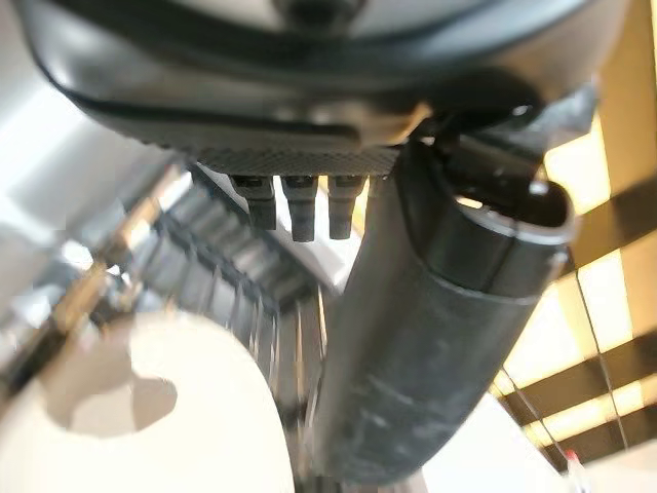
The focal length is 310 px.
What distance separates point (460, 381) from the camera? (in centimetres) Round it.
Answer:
6 centimetres
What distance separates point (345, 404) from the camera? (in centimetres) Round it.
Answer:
8 centimetres
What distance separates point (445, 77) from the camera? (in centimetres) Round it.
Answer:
4 centimetres
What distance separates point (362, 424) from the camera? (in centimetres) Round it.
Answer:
8 centimetres
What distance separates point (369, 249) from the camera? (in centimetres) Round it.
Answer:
7 centimetres
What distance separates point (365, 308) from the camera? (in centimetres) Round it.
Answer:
7 centimetres
